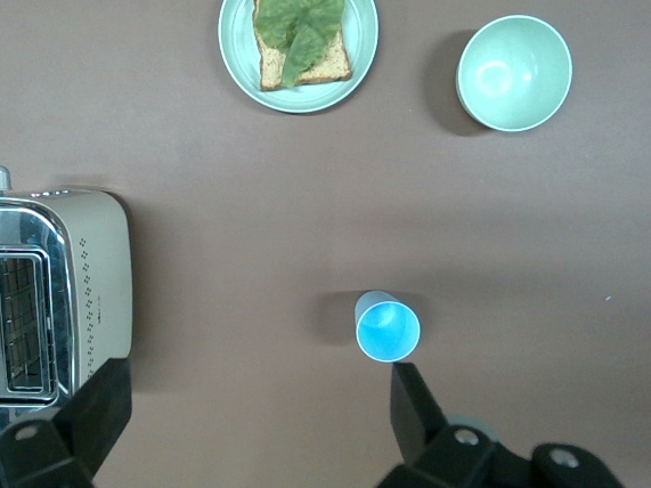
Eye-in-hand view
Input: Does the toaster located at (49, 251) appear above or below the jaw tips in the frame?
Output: Above.
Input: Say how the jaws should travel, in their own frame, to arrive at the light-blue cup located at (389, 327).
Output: Right by 14.1 cm, then down by 11.7 cm, then forward by 40.9 cm.
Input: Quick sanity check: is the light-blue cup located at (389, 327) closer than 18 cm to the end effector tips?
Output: No.
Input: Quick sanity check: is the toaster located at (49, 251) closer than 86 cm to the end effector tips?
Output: Yes.
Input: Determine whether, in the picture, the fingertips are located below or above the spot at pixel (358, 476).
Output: Above.
